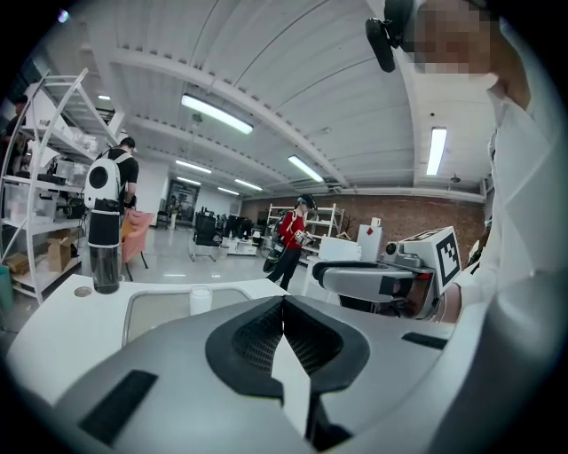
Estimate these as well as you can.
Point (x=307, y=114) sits 72 inches from the camera.
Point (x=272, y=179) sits 201 inches from the camera.
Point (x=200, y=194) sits 198 inches from the camera.
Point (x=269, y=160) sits 147 inches from the camera.
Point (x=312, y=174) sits 128 inches from the camera.
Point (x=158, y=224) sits 179 inches from the camera.
